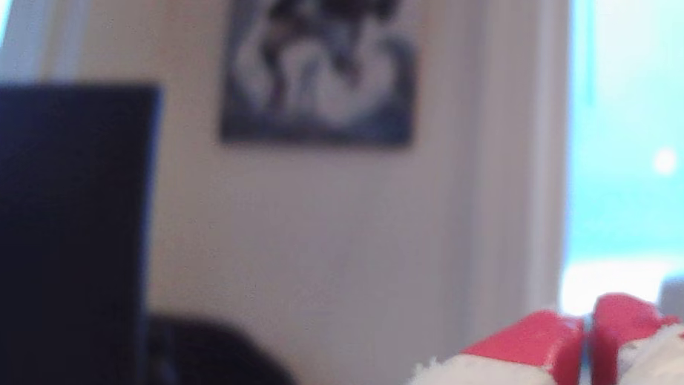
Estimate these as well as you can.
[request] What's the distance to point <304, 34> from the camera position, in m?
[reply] I'd estimate 1.109 meters.
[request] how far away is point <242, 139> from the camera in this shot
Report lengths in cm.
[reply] Close to 109.4 centimeters.
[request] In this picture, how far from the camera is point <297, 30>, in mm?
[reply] 1111 millimeters or so.
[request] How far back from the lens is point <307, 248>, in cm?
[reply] Maybe 106.0 centimeters.
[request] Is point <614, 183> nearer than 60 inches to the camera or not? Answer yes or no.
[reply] yes
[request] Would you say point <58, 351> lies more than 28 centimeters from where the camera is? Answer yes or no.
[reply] yes
